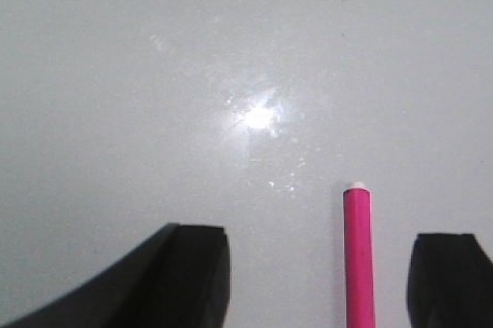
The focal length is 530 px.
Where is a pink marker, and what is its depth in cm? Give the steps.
Position in the image: (359, 276)
Edges: (346, 303), (374, 302)
Span in the image = sqrt((374 - 346)**2 + (303 - 302)**2) = 28 px
Physical span ~ 1.5 cm
Depth = focal length * physical span / span in the image = 530 * 1.5 / 28 = 28.4 cm
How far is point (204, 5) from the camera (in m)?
0.379
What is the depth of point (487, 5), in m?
0.382
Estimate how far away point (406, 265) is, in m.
0.304
